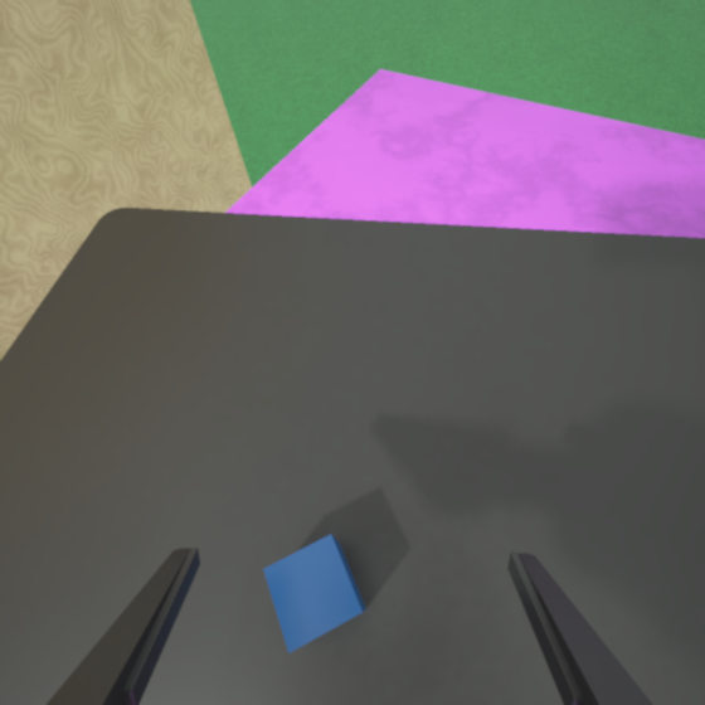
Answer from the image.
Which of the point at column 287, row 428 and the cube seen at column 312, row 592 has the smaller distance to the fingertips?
the cube seen at column 312, row 592
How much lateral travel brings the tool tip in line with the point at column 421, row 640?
right 2.9 centimeters
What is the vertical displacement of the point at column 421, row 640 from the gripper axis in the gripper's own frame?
down 7.8 centimeters
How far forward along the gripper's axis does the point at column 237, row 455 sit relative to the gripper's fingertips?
9.7 centimeters
